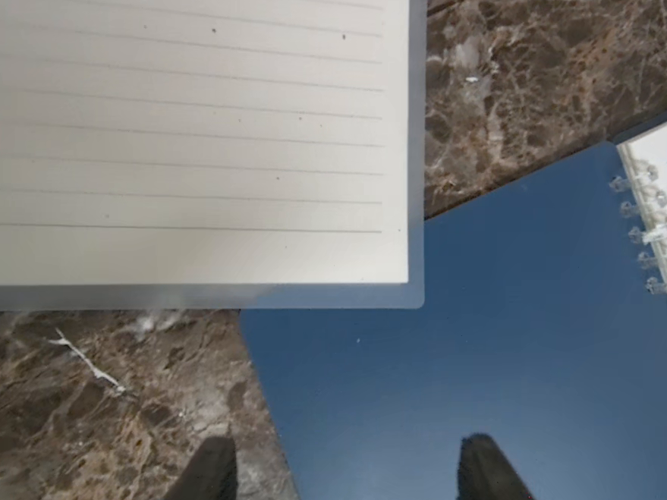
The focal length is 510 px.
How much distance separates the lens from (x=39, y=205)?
14.5 cm

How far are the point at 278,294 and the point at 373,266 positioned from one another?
1.24 inches

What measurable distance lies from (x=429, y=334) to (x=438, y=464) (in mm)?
40

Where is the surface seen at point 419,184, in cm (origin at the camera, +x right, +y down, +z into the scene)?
(2.9, -2.1, 17.0)

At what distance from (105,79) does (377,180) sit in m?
0.088

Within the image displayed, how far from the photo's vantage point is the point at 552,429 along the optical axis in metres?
0.189

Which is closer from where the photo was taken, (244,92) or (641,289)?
(244,92)

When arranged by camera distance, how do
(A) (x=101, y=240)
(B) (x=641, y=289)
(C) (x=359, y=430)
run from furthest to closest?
(B) (x=641, y=289)
(C) (x=359, y=430)
(A) (x=101, y=240)

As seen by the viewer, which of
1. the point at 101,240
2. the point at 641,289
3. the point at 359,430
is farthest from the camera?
the point at 641,289

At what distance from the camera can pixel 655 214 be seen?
195 millimetres

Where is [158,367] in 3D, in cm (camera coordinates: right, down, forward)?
(-5.2, 3.2, 16.1)

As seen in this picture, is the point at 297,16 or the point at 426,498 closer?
the point at 297,16

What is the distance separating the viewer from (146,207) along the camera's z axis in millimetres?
151

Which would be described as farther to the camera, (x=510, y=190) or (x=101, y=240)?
(x=510, y=190)

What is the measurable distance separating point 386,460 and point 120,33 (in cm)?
15.0

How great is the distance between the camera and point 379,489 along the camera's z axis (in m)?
0.177

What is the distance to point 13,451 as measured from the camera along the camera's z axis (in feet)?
0.506

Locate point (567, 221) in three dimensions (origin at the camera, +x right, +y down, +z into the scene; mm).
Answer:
(86, -10, 186)

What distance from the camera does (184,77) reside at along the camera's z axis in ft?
0.497

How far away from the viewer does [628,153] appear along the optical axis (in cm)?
19.1

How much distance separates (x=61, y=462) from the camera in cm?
15.7

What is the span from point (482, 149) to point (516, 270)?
0.042m

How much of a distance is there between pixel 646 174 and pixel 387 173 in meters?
0.106
